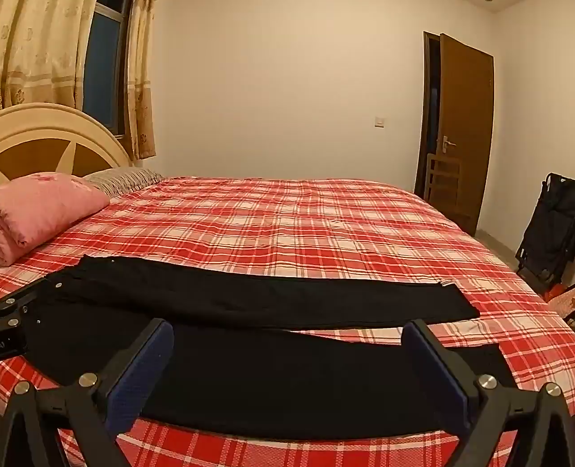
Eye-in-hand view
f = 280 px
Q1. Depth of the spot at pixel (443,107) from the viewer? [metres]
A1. The spot at pixel (443,107) sits about 2.229 m away.

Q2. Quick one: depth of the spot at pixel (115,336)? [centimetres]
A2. Estimated at 33.2 cm.

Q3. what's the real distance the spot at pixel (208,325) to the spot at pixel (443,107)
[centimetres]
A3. Estimated: 286.3 cm.

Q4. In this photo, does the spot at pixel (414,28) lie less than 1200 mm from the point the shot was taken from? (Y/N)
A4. N

